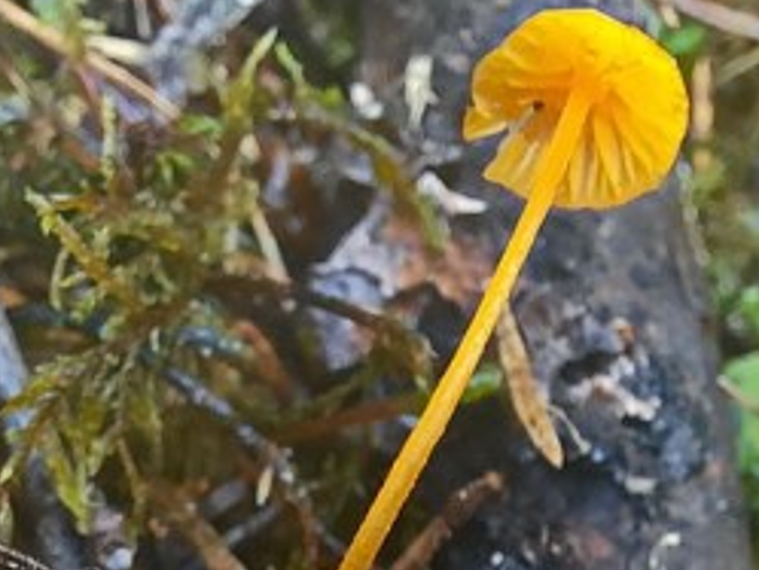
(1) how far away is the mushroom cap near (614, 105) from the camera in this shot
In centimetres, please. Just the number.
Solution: 9.3
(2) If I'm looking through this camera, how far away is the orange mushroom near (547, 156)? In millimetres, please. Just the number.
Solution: 88
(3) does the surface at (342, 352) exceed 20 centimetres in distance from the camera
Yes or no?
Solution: no
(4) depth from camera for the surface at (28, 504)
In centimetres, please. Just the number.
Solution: 10.0
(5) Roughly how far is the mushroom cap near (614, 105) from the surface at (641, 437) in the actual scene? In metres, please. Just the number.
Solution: 0.021
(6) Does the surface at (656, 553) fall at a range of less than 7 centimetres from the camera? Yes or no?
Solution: no
